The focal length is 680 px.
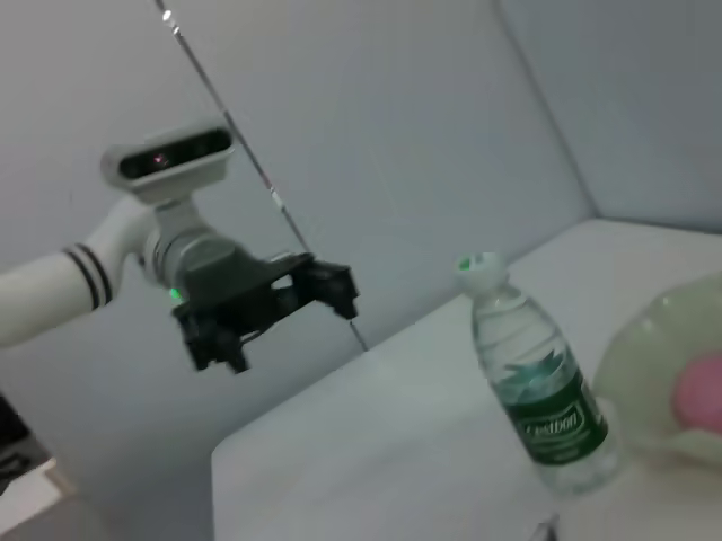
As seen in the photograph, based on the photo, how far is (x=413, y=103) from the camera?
2.892 ft

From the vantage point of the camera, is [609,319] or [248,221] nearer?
[609,319]

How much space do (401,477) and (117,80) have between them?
55.5 cm

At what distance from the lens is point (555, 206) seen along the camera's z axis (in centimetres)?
94.4

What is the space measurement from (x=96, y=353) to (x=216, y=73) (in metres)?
0.368

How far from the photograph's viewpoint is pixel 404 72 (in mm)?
872

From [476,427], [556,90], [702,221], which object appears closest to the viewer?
[476,427]

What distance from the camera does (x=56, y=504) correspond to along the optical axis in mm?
1446

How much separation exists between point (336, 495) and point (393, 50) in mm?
544

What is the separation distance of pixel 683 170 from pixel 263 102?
1.601 feet

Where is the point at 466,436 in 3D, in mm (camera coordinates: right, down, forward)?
(86, 145, 601)

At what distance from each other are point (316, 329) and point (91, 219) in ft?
1.005

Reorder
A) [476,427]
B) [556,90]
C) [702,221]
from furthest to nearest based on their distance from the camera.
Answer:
[556,90] > [702,221] > [476,427]

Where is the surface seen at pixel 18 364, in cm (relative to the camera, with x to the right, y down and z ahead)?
(-41.3, 10.9, 81.4)

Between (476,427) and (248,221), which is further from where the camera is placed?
(248,221)

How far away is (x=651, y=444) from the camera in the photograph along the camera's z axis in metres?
0.409

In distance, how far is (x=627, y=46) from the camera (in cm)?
70.2

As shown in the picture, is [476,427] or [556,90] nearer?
[476,427]

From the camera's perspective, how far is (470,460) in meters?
0.566

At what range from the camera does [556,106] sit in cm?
88.3

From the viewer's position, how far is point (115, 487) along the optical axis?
87.0cm

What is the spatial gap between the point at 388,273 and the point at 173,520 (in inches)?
16.83

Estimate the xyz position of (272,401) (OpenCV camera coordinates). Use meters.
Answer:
(-0.126, 0.171, 0.899)
